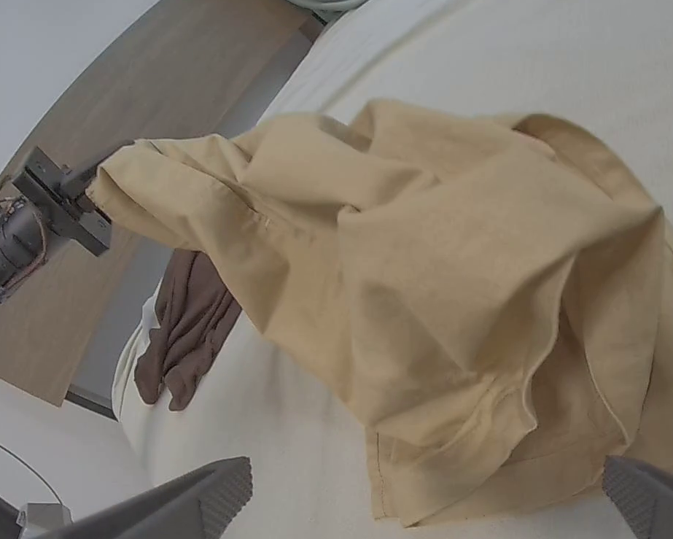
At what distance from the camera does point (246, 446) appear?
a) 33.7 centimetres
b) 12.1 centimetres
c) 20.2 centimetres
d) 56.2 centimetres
a) 33.7 centimetres
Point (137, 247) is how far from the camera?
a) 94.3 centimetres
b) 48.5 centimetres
a) 94.3 centimetres
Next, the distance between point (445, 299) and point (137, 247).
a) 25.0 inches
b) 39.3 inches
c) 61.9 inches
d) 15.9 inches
b) 39.3 inches
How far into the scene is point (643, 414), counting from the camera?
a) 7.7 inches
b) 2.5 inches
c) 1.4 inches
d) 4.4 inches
d) 4.4 inches
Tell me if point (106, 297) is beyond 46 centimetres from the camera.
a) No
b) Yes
b) Yes
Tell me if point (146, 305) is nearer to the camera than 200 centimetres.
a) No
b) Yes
b) Yes
